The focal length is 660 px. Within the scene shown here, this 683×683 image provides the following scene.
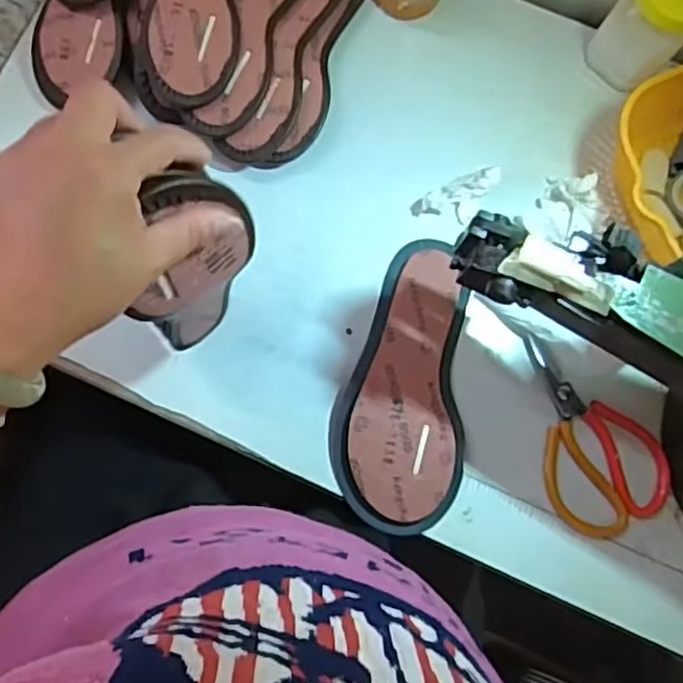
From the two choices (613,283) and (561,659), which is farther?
(561,659)

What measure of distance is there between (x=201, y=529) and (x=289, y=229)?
0.317 m

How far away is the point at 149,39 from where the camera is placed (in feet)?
1.918

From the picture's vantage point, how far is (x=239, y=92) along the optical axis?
0.592m

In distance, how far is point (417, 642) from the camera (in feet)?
0.996

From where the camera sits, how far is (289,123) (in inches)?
23.78

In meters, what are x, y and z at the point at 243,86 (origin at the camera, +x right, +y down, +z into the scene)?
(-0.089, -0.231, 0.592)

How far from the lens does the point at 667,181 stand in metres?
0.648

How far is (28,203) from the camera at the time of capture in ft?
0.894

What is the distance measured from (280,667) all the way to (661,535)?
1.543 ft

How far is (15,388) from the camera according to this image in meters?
0.282

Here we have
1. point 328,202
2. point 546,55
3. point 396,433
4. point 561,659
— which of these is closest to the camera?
point 396,433

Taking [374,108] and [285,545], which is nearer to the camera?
[285,545]

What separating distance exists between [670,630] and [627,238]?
361mm

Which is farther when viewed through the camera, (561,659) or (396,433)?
(561,659)

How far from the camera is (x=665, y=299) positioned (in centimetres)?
44.2

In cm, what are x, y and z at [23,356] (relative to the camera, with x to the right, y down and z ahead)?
(-13.3, 0.6, 26.9)

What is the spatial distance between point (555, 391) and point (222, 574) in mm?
392

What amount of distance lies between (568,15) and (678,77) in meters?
0.161

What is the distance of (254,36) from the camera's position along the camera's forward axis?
0.591 m

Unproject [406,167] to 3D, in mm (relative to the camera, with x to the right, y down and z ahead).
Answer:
(63, -171, 651)

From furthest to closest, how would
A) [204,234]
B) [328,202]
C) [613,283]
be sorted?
[328,202]
[613,283]
[204,234]

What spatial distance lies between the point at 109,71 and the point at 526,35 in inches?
16.72
